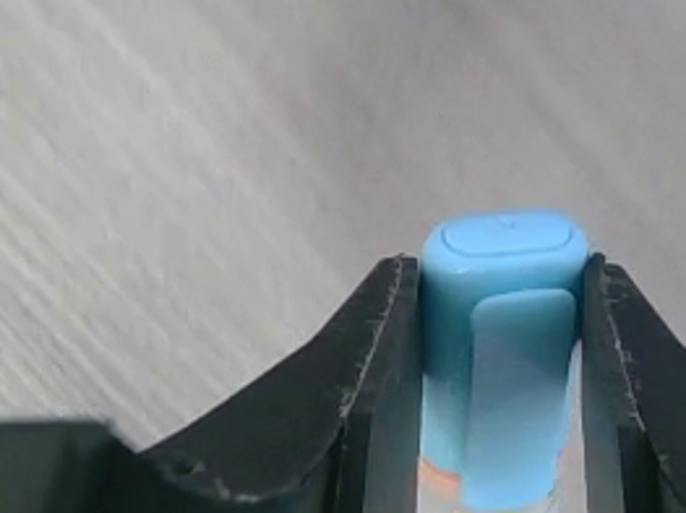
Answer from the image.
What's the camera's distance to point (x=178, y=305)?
around 31 centimetres

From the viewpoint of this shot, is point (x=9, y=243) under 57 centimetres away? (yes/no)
yes

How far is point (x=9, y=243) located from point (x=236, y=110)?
around 7 centimetres

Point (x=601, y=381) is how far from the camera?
around 11 centimetres

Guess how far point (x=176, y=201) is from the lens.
around 30 centimetres

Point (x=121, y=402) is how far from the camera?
around 32 centimetres

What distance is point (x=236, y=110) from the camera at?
around 30 centimetres

